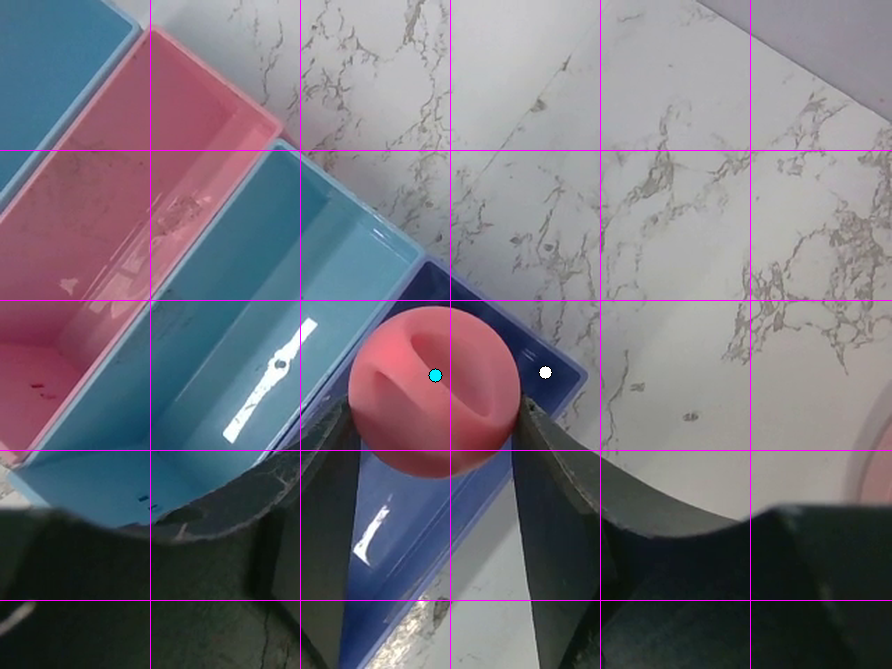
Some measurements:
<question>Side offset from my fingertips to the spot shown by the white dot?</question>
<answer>1.7 inches to the right</answer>
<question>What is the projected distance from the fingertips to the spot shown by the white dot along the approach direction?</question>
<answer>2.1 inches</answer>
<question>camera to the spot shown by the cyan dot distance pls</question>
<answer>4.9 inches</answer>
